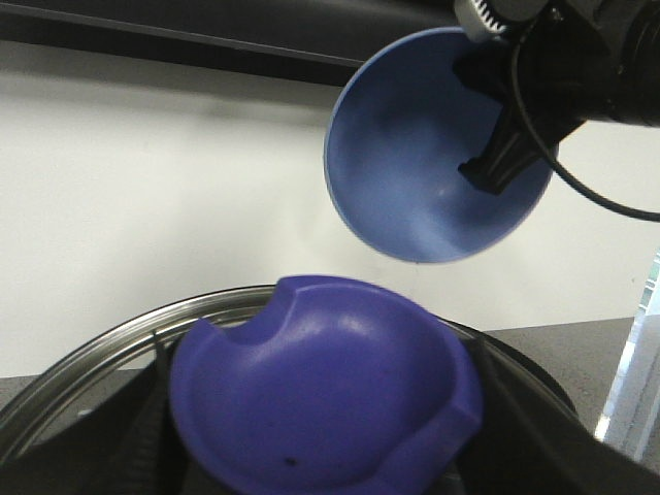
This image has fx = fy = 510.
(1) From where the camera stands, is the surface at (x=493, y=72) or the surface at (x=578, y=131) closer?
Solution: the surface at (x=493, y=72)
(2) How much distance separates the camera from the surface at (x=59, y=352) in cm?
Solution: about 49.2 centimetres
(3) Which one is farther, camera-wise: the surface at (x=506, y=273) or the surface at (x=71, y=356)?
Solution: the surface at (x=506, y=273)
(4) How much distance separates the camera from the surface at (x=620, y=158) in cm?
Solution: about 68.6 centimetres
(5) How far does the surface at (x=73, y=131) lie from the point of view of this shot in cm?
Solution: about 43.1 centimetres
